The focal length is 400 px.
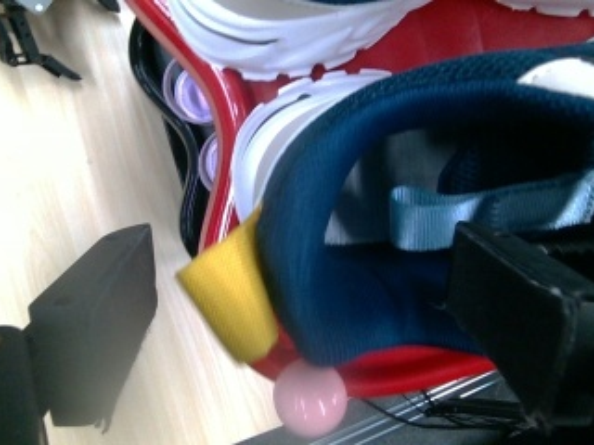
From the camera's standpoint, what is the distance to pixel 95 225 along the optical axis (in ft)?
1.458

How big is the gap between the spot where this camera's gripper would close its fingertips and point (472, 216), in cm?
5.5

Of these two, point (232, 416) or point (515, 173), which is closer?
point (515, 173)

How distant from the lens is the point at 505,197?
4.89 inches

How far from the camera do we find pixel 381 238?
5.91 inches

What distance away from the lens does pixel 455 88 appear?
0.103m

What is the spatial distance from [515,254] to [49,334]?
0.283 feet

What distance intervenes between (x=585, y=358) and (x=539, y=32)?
129mm

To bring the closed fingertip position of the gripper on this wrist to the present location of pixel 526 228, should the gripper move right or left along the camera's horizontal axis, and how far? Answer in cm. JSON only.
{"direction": "right", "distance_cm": 6.2}

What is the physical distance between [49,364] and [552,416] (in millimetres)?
85

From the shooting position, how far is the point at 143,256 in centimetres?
9.2

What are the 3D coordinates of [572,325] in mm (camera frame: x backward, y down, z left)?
(-66, 16, -43)

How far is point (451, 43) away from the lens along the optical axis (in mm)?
155

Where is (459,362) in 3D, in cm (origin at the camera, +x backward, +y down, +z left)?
(-18.5, 6.2, -7.2)

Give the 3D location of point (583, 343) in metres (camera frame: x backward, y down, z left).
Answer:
(-0.067, 0.019, -0.045)

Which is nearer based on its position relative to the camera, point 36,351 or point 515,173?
point 36,351

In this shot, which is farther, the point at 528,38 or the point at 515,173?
the point at 528,38

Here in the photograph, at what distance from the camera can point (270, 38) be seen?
0.139m

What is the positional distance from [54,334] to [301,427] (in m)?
0.123

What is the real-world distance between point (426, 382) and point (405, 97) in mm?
136

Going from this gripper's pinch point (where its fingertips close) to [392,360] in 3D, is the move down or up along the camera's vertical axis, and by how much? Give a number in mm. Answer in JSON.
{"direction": "down", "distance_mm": 57}

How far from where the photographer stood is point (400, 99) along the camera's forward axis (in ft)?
0.349

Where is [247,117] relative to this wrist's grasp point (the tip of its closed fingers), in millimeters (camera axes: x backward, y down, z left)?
(-53, -50, 21)

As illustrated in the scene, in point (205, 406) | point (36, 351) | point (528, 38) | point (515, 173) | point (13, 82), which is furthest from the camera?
point (205, 406)

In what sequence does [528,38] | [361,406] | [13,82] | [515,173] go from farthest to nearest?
[361,406]
[13,82]
[528,38]
[515,173]

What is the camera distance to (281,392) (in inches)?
6.52

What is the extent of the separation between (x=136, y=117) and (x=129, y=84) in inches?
1.47
